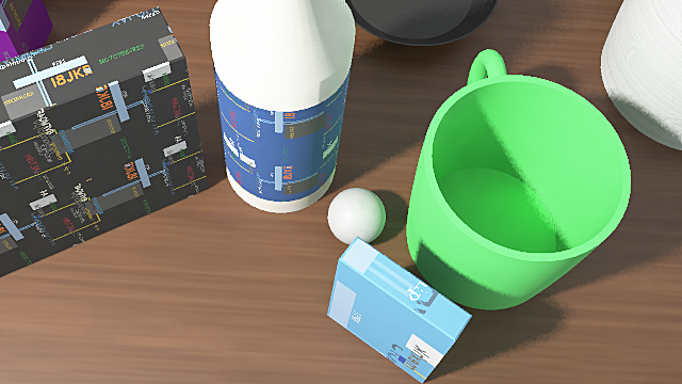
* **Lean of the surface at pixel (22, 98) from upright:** 90 deg
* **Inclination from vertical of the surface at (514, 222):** 90 deg
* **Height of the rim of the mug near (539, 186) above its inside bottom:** 84mm
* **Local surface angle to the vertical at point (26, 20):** 0 deg
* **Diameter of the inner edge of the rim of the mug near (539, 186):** 91mm
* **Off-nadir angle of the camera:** 26 deg
